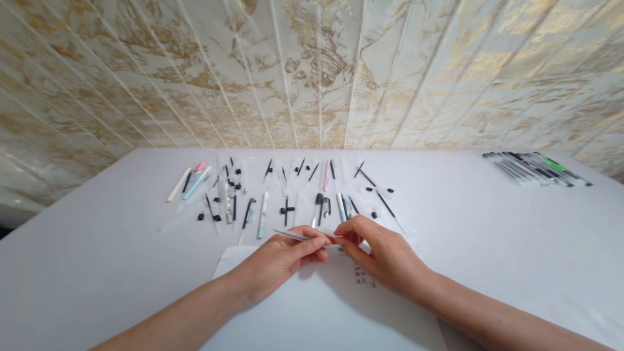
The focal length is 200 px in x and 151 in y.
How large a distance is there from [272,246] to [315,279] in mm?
94

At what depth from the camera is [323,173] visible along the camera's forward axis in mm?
464

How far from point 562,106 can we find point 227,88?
29.18 inches

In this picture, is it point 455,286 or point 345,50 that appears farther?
point 345,50

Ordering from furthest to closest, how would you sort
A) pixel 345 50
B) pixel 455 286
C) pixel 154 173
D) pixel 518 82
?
1. pixel 154 173
2. pixel 518 82
3. pixel 345 50
4. pixel 455 286

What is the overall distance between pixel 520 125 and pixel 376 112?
1.279 ft

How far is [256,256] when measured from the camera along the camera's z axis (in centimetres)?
26.0

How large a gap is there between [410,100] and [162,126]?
0.586 m

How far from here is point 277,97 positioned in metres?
0.395

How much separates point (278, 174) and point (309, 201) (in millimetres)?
121

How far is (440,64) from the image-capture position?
0.328 meters

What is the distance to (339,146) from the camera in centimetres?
54.2

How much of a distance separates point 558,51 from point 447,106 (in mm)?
174

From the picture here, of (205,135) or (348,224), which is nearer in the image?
(348,224)

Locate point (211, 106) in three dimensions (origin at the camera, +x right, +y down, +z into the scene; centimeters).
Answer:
(-21.9, -20.3, 42.5)

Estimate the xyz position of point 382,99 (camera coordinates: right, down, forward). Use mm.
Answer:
(146, -211, 394)

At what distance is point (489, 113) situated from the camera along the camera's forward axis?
43.8 centimetres

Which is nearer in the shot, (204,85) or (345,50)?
(345,50)

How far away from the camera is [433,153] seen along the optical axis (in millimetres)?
543

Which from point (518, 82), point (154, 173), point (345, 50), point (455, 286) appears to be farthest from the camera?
point (154, 173)

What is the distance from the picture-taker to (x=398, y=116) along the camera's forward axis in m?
0.436

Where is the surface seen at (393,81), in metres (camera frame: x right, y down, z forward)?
(0.155, -0.239, 0.358)

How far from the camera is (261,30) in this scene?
0.289 meters
